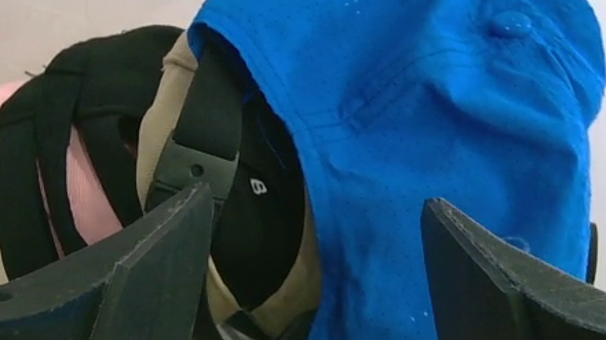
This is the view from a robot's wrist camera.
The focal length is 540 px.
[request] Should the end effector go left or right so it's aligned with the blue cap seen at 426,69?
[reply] Right
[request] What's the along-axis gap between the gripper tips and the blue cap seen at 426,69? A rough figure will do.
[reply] 5 centimeters
